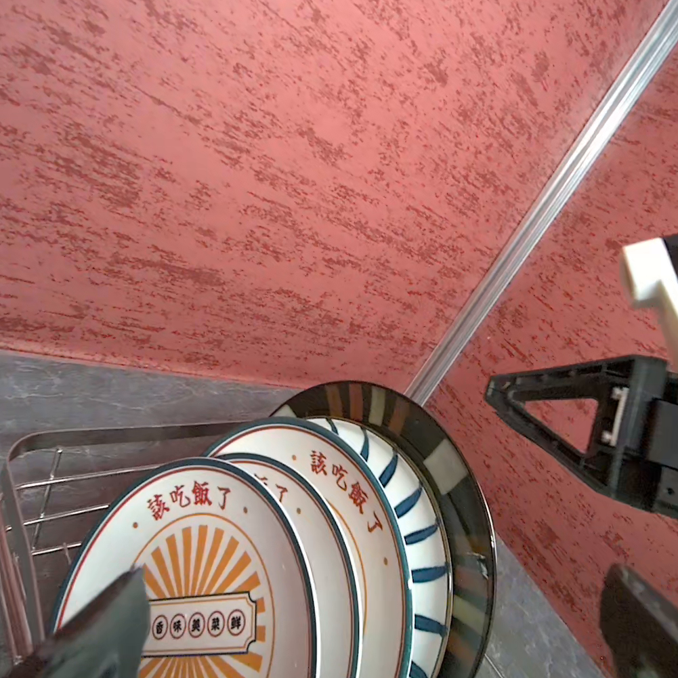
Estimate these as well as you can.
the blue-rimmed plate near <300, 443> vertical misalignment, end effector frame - 10.9 cm down
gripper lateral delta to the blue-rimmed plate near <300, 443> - 4.6 cm left
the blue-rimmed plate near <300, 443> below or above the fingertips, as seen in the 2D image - above
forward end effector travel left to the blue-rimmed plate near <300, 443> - 17.9 cm
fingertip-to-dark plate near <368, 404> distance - 24.6 cm
